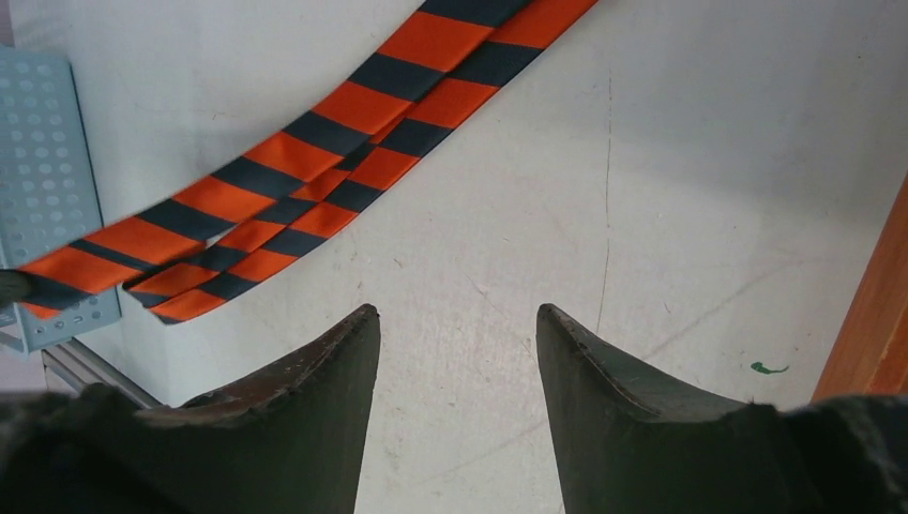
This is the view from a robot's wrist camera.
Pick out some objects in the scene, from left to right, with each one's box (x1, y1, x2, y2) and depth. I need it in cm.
1. light blue plastic basket: [0, 47, 120, 353], 43.0 cm
2. orange wooden board: [814, 180, 908, 399], 13.5 cm

